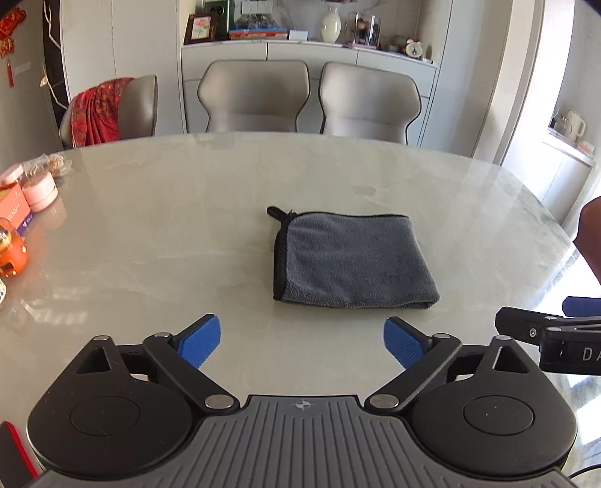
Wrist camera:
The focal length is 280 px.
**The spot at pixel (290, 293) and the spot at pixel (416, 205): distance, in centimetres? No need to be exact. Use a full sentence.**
The vector from the spot at pixel (290, 293) to the spot at pixel (416, 205) has a length of 31 centimetres.

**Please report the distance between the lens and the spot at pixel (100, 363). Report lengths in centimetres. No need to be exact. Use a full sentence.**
The estimated depth of the spot at pixel (100, 363) from the camera is 7 centimetres.

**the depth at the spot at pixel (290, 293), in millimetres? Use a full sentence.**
The spot at pixel (290, 293) is at a depth of 279 millimetres.

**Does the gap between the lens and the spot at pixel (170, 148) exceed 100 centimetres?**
no

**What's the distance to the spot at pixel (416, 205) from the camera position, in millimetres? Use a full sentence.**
The distance from the camera to the spot at pixel (416, 205) is 467 millimetres.

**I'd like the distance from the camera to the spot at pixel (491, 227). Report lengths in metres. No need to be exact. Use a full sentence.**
The depth of the spot at pixel (491, 227) is 0.45 metres.

